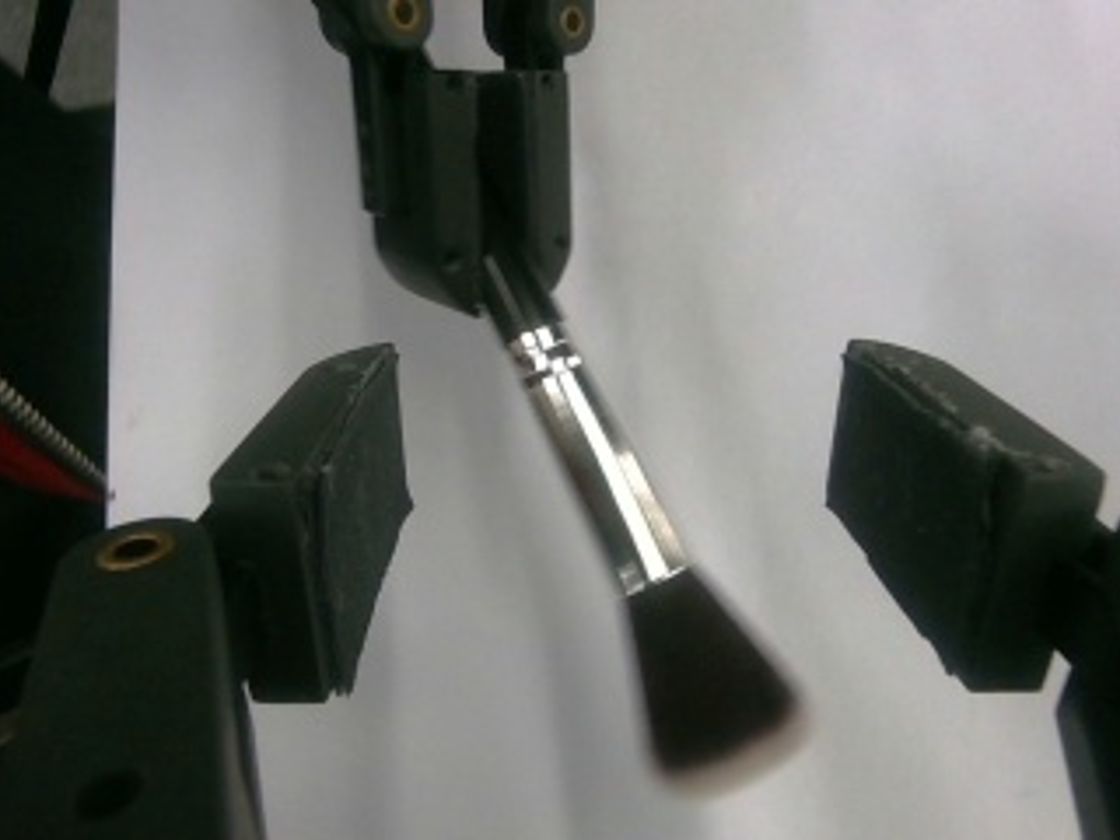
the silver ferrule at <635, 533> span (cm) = 4.5
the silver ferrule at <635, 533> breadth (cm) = 1.0
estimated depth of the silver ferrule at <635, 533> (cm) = 12.1
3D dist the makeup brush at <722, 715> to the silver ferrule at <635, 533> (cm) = 3.0
